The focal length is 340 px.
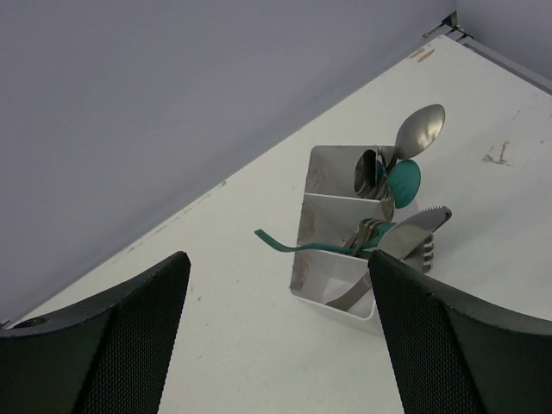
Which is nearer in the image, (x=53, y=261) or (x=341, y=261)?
(x=341, y=261)

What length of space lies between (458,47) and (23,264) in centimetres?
89.0

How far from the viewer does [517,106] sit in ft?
1.350

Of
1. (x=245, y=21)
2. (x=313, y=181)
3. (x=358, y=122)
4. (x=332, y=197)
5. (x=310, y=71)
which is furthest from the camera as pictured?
(x=310, y=71)

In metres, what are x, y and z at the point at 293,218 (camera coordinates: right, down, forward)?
(0.016, 0.009, 0.498)

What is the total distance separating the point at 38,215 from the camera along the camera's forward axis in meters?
0.613

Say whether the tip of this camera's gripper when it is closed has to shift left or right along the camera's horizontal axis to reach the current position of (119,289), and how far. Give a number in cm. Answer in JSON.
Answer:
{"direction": "left", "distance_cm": 4.8}

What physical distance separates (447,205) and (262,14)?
369 mm

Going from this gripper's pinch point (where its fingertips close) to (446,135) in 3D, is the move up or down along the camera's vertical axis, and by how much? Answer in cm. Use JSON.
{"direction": "up", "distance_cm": 11.8}

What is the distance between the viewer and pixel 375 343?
13.87 inches

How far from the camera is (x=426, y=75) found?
51.5 centimetres

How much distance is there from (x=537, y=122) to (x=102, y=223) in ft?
2.371

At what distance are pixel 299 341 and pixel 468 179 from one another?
0.899ft

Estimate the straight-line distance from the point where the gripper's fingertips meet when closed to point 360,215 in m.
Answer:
0.199

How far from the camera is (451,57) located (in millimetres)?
509

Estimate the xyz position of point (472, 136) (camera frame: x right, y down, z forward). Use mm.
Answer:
(237, -95, 422)

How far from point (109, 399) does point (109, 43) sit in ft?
1.661

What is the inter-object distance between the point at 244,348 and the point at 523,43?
55.6cm

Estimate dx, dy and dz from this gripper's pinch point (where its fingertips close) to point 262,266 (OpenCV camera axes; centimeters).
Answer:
(-2.7, 5.9, 33.1)

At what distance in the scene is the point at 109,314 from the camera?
8.3 centimetres

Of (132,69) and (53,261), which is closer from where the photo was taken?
(132,69)

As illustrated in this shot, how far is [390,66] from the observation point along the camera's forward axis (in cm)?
57.2

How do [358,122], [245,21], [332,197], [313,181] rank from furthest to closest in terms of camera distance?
[358,122] > [245,21] > [313,181] > [332,197]

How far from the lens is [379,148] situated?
293 millimetres

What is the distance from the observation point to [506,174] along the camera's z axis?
0.375 meters

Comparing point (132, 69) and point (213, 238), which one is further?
point (213, 238)

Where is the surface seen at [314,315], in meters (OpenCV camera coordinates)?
(0.037, 0.123, 0.404)
